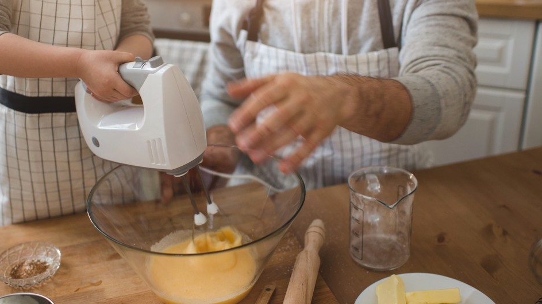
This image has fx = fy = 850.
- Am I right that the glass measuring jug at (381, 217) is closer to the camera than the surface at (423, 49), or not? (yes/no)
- yes
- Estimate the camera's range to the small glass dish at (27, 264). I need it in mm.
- 1068 mm
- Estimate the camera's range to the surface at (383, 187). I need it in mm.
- 1114 mm
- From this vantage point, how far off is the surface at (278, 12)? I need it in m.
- 1.43 m
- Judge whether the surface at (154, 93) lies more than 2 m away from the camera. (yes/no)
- no
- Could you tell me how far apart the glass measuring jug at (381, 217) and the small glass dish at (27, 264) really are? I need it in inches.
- 18 in
